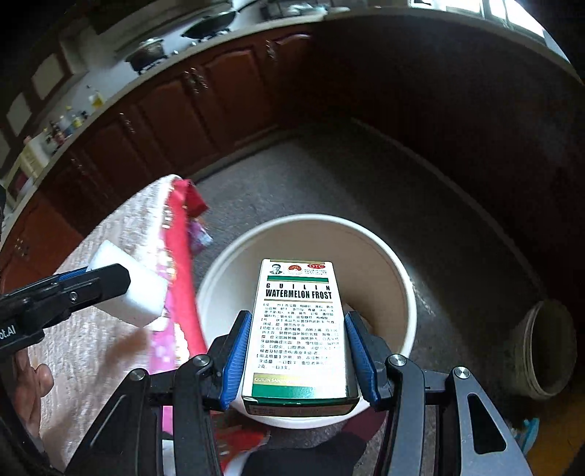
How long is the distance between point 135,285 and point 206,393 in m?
0.098

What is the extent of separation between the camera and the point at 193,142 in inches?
42.20

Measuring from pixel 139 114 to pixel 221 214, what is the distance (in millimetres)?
747

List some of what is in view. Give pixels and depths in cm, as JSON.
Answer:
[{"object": "bucket", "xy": [398, 278], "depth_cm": 25.6}, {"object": "dark wood cabinets", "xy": [219, 95], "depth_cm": 93.2}]

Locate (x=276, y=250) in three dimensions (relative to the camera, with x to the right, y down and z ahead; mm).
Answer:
(-25, -13, 353)

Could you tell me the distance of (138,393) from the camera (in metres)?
0.054

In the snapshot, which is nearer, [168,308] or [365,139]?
[168,308]

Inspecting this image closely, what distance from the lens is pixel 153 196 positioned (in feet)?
1.025

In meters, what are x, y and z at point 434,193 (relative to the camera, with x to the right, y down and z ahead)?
(0.641, -0.298, 0.850)

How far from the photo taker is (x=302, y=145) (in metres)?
1.259

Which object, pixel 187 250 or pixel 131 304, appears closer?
pixel 131 304

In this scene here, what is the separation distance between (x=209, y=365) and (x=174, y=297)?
0.170 metres

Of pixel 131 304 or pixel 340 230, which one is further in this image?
pixel 340 230

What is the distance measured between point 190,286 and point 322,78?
1.426m

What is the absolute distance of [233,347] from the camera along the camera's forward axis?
88mm

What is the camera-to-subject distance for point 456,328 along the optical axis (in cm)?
56.1

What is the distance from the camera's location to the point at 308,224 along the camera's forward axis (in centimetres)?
32.2

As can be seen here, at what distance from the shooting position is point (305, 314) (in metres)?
0.115
